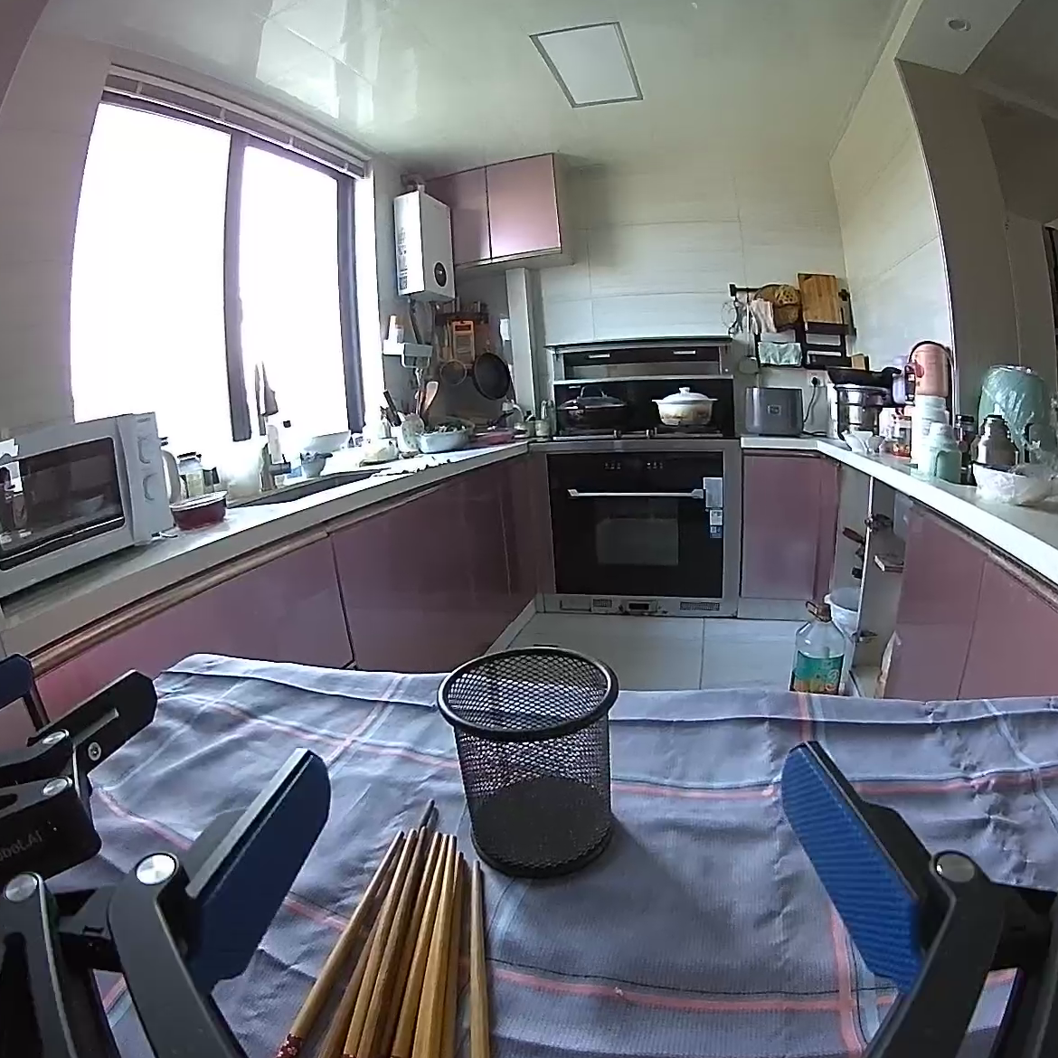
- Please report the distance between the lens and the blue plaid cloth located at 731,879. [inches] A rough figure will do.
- 10 in
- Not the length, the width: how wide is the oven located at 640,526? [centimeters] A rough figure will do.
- 82 cm
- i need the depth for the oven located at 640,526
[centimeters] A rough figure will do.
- 238 cm
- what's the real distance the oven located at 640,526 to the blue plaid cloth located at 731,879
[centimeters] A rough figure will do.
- 219 cm
